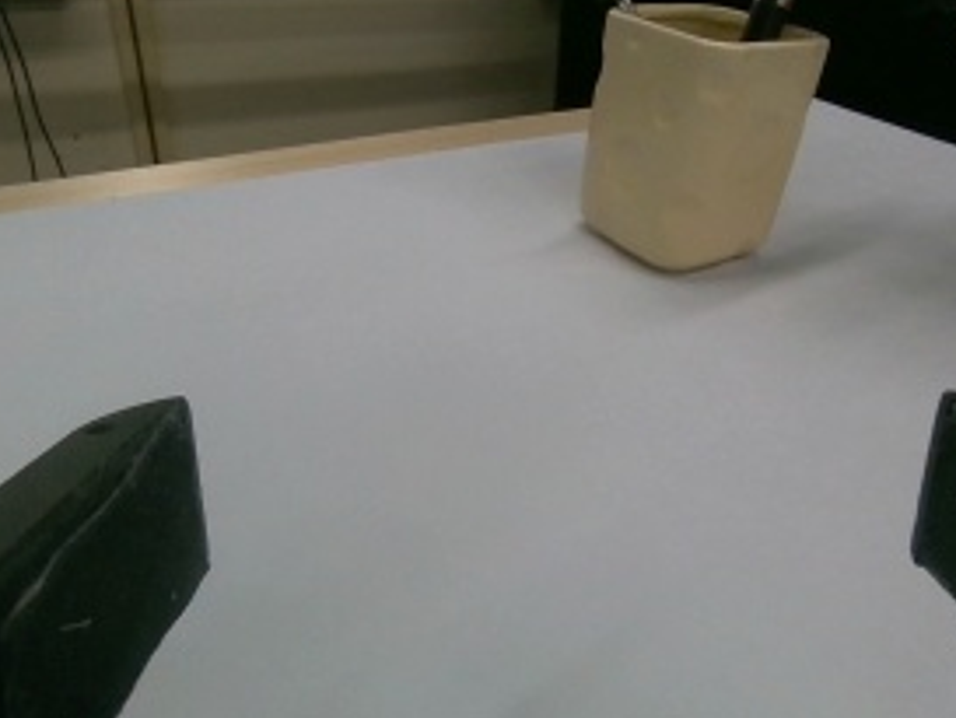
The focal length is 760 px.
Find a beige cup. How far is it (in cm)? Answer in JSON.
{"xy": [702, 92], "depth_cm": 32.2}
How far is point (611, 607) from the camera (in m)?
0.209
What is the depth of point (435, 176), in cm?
45.7
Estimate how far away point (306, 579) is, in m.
0.209
